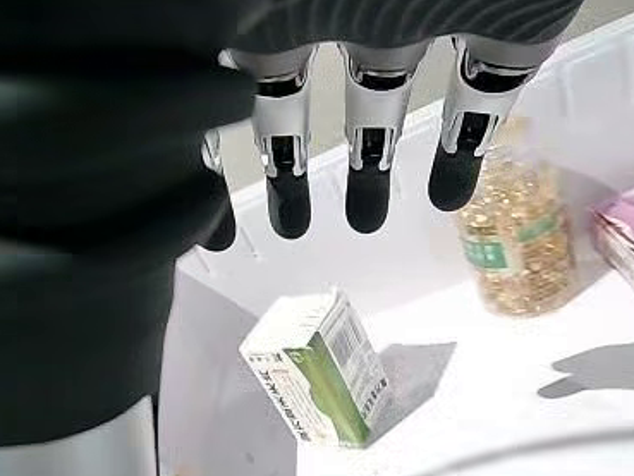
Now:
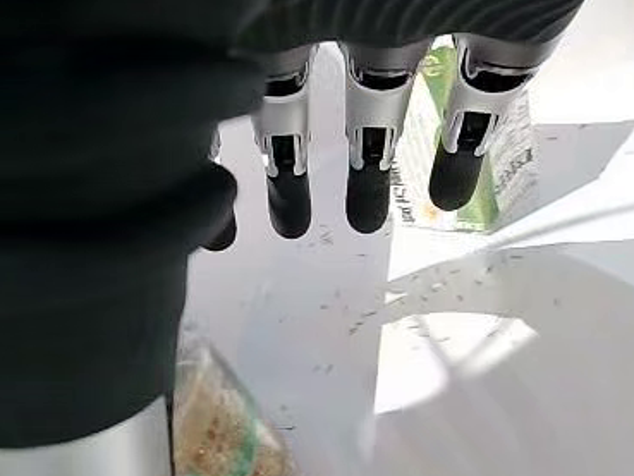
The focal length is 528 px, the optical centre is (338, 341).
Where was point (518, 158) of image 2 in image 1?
[376, 386]
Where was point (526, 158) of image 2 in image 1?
[382, 385]
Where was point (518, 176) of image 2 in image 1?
[378, 399]
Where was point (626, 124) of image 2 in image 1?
[449, 345]
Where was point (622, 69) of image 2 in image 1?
[444, 298]
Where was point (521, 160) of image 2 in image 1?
[379, 387]
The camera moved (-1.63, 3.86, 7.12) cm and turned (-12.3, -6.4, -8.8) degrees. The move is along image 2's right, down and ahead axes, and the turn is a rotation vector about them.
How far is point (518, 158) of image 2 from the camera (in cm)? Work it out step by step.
Same point in image 1: (376, 386)
Lens distortion: small
Corrected for the turn = (376, 386) rotated by (12.3, 6.4, 8.8) degrees = (438, 282)
Disparity in y = 282 - 158 = 124 px
Pixels from centre = 282 - 341 = -59 px
Depth = (focal length · move down - pixels from centre · move ahead) / disparity = (528 · 3.86 - (-59) · 7.12) / 124 = (2038.08 - (-420.08)) / 124 = 2458.16 / 124 = 19.8 cm
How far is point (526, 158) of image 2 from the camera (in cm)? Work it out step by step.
Same point in image 1: (382, 385)
Lens distortion: small
Corrected for the turn = (382, 385) rotated by (12.3, 6.4, 8.8) degrees = (444, 282)
Disparity in y = 282 - 158 = 124 px
Pixels from centre = 282 - 341 = -59 px
Depth = (focal length · move down - pixels from centre · move ahead) / disparity = (528 · 3.86 - (-59) · 7.12) / 124 = (2038.08 - (-420.08)) / 124 = 2458.16 / 124 = 19.8 cm
